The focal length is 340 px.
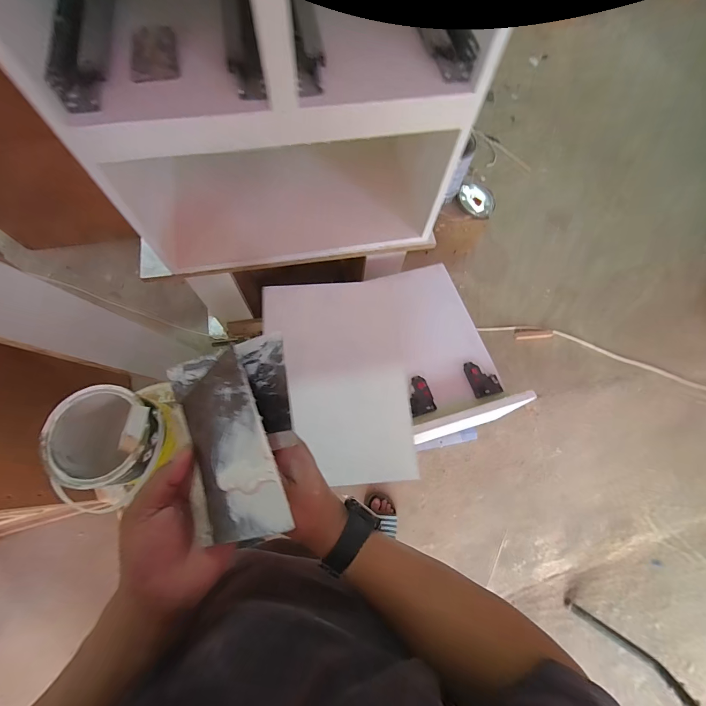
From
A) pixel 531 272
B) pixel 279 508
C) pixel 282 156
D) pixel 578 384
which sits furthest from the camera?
pixel 531 272

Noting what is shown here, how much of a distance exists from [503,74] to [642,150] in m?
0.823

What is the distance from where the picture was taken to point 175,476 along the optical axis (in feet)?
0.897

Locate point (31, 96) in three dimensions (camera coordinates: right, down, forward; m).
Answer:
(-0.403, -0.321, 0.424)

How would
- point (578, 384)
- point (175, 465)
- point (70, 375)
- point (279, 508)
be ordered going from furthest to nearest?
point (578, 384) > point (70, 375) > point (175, 465) > point (279, 508)

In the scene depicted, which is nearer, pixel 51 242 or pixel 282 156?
pixel 282 156

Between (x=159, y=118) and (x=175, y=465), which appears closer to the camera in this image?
(x=175, y=465)

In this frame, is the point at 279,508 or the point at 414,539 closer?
the point at 279,508

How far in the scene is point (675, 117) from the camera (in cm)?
175.7

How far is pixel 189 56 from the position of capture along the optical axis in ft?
1.715

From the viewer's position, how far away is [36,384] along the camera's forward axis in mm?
662

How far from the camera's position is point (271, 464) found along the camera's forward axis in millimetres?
242

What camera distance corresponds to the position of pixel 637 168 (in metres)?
1.670

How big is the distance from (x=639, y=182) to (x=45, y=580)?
2970mm

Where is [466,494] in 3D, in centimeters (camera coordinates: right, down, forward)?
(38.6, 48.1, 115.4)

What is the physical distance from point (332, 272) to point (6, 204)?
111.3cm

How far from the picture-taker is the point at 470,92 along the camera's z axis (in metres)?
0.540

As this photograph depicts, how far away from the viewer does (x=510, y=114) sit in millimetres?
1769

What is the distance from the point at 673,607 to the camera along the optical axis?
46.68 inches

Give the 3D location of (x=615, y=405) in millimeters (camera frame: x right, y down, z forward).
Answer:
(1002, 201, 1290)

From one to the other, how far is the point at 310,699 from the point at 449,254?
1.465 metres

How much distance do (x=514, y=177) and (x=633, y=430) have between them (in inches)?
48.67

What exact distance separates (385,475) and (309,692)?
276 mm
